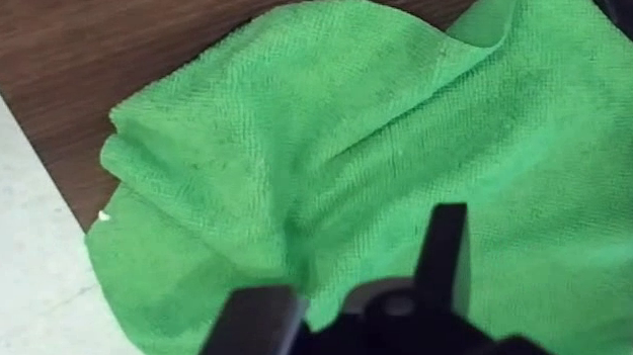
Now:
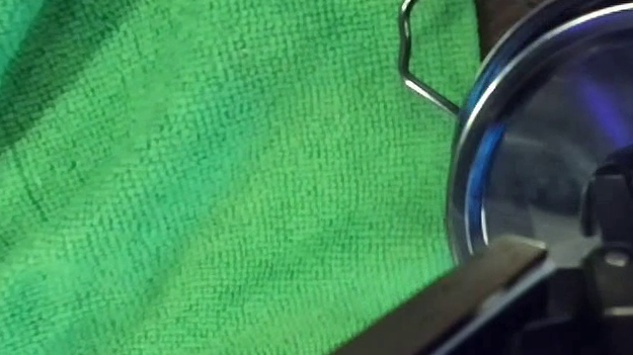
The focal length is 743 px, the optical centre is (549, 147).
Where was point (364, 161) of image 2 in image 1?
[597, 179]
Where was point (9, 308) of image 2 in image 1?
[383, 229]
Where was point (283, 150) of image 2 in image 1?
[553, 164]
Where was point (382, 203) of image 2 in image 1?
[599, 205]
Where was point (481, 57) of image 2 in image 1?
out of view
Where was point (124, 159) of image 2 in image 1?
[472, 154]
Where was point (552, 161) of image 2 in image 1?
out of view
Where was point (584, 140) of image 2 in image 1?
out of view
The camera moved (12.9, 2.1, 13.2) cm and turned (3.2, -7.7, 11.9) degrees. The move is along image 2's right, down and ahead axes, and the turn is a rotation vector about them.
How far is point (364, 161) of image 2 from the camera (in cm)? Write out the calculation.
In image 1: (597, 179)
Lens distortion: small
Corrected for the turn = (597, 179) rotated by (-3.2, 7.7, -11.9) degrees = (709, 200)
Parallax in x = 709 - 364 = 345 px
Pixels from centre = 709 - 549 = 160 px
Depth = (focal length × move right - pixels from centre × move ahead) / parallax = (743 × 12.9 - 160 × 13.2) / 345 = (9584.7 - 2112) / 345 = 7472.7 / 345 = 21.7 cm
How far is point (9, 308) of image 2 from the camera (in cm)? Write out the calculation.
In image 1: (383, 229)
Lens distortion: small
Corrected for the turn = (383, 229) rotated by (-3.2, 7.7, -11.9) degrees = (508, 291)
Parallax in x = 508 - 9 = 499 px
Pixels from centre = 508 - 549 = -41 px
Depth = (focal length × move right - pixels from centre × move ahead) / parallax = (743 × 12.9 - (-41) × 13.2) / 499 = (9584.7 - (-541.2)) / 499 = 10125.9 / 499 = 20.3 cm
